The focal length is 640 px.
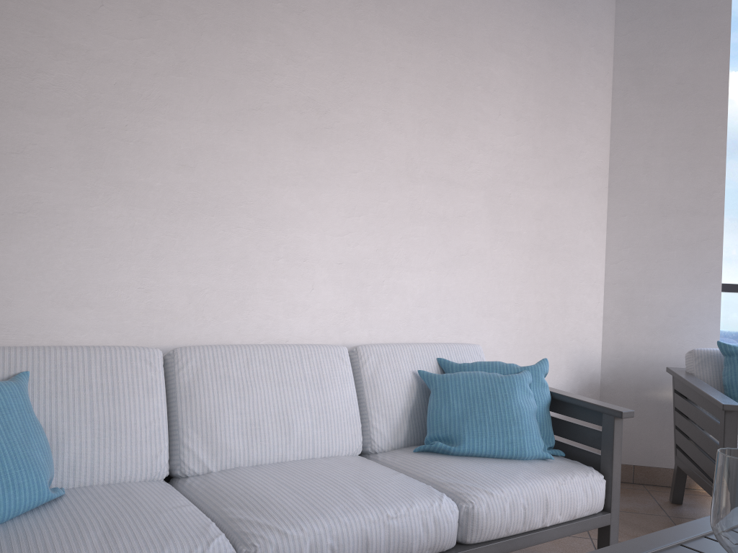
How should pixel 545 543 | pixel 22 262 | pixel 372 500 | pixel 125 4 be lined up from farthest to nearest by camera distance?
pixel 545 543, pixel 125 4, pixel 22 262, pixel 372 500

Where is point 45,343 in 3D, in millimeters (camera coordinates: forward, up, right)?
(1930, -203, -976)

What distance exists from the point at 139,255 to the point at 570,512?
1620 mm

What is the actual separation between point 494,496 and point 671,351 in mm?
1973

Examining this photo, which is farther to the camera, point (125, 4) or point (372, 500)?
point (125, 4)

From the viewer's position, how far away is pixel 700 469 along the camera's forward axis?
9.01 feet

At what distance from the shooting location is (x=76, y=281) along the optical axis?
6.48 ft

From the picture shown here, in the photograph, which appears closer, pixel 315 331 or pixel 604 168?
pixel 315 331

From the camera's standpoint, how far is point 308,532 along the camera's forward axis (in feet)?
5.02

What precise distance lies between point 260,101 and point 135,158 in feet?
1.67

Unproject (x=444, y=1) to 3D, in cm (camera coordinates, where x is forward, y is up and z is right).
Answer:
(281, 121, 33)

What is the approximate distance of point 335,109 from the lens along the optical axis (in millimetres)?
2499

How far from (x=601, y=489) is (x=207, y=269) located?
5.03 ft

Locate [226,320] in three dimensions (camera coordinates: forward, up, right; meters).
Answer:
(2.25, -0.15, -0.50)

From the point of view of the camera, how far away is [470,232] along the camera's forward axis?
9.54 feet

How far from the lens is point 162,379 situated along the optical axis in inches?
75.4

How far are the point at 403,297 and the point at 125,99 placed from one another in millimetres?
1305

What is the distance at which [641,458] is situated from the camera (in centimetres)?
341

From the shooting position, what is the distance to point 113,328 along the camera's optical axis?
204 centimetres

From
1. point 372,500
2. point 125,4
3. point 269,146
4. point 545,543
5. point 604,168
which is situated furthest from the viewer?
point 604,168

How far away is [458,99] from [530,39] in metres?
0.59

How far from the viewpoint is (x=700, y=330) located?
338 centimetres

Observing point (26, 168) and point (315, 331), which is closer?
point (26, 168)
